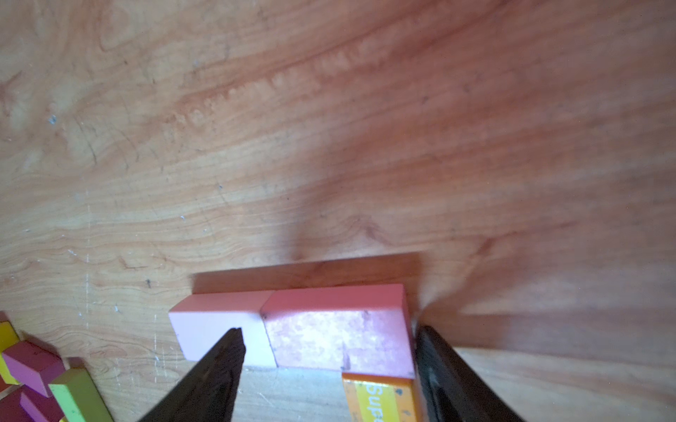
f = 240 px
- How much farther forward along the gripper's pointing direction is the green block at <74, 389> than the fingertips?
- The green block at <74, 389> lies ahead of the gripper tips, along the gripper axis, by 5.1 cm.
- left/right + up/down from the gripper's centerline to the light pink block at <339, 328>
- For a straight-on approach to the light pink block at <339, 328>, shift the end effector 0.2 cm right and 0.6 cm up.
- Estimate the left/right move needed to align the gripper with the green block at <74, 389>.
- Measured left/right from the fingertips, the green block at <74, 389> sits 21.9 cm left.
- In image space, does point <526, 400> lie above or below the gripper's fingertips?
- Point <526, 400> appears below the gripper's fingertips in the picture.
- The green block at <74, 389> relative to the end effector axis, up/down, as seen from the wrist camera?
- In tool coordinates, the vertical delta from the gripper's pointing axis to the green block at <74, 389> is 13.0 cm down.
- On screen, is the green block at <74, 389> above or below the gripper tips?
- The green block at <74, 389> appears below the gripper tips in the photo.
